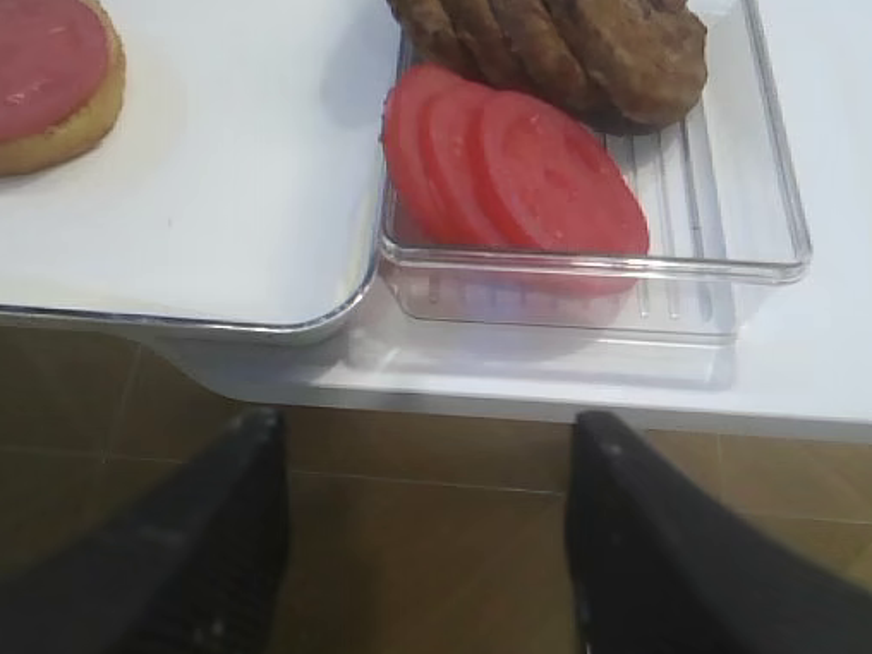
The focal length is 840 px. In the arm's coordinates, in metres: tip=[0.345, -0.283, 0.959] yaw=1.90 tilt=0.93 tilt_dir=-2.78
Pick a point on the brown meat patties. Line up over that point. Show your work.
Brown meat patties: at (567, 2)
Going straight down, the gripper lands at: (452, 641)
Error right in the picture ~ 0.046 m
Error up in the picture ~ 0.205 m
Picture right, in the arm's axes = (cos(yaw), sin(yaw)) = (cos(1.90), sin(1.90)) = (-0.323, 0.946)
Picture up, in the arm's axes = (-sin(yaw), cos(yaw)) = (-0.946, -0.323)
Move = error right * picture right + error up * picture up = 0.046 * (-0.323, 0.946) + 0.205 * (-0.946, -0.323) = (-0.209, -0.023) m
New position = tip + move = (0.345, -0.283) + (-0.209, -0.023) = (0.136, -0.306) m
Distance to move = sqrt((-0.209)**2 + (-0.023)**2) = 0.210 m
Already lined up (within 0.02 m)? 0.210 >= 0.02, so no
